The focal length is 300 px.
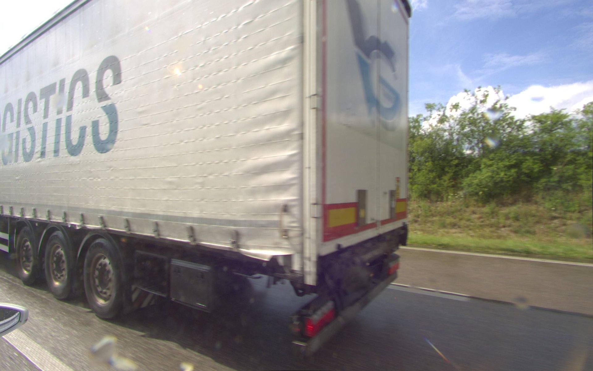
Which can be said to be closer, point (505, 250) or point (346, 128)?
point (346, 128)

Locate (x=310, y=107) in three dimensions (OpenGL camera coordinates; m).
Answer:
(0.09, 0.54, -2.03)

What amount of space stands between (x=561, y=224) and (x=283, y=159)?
45.5 ft

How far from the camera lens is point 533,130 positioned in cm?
1518

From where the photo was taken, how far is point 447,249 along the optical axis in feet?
26.6

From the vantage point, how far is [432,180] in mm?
16012

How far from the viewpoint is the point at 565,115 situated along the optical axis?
14.9m

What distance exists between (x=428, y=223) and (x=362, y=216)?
1284 cm

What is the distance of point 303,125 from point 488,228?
12913mm

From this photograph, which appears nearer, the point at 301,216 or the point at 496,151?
the point at 301,216

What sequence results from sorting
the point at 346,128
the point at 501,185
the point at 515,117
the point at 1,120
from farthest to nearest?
the point at 515,117
the point at 501,185
the point at 1,120
the point at 346,128

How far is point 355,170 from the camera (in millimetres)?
1994

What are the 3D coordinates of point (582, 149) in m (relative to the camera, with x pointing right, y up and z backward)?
(12.54, 1.75, -13.34)

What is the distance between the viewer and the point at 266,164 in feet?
7.28

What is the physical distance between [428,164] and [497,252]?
881 cm

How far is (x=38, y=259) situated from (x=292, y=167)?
5143mm

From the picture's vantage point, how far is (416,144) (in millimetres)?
3703

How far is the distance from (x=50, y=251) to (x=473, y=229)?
13.7 m

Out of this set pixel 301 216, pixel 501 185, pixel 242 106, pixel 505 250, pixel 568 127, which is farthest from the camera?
pixel 568 127

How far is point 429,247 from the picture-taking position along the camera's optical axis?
839 cm

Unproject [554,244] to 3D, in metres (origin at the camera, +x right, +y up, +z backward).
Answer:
(7.84, -1.57, -9.23)

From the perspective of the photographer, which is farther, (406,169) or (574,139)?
(574,139)

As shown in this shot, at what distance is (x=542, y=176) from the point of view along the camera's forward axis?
526 inches
